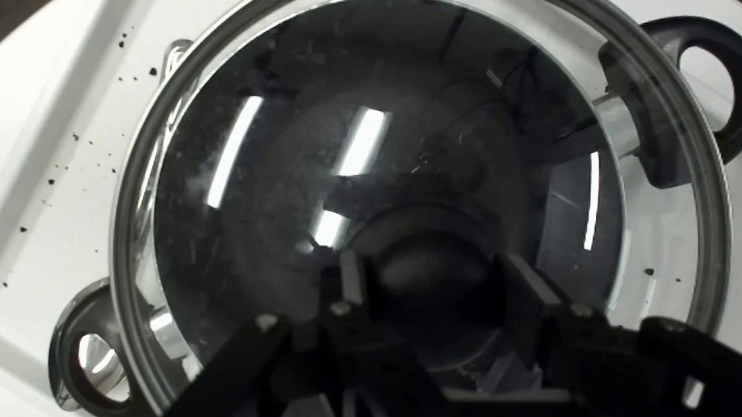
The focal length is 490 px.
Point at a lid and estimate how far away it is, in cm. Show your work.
Location: (368, 120)
Endpoints: (114, 216), (708, 128)
Span in pixels = √((708 - 114)² + (216 - 128)²) = 600 px
Physical span ≈ 25.7 cm
Distance = focal length × physical span / span in pixels = 490 × 25.7 / 600 = 21.0 cm
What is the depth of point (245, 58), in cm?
20.7
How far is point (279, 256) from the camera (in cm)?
22.0
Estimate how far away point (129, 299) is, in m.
0.226
